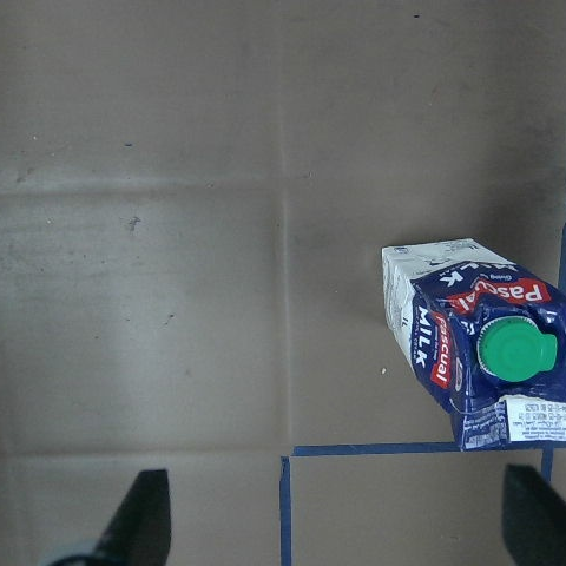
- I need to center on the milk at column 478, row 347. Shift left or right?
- right
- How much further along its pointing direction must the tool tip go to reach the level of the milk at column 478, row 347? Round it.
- 12 cm
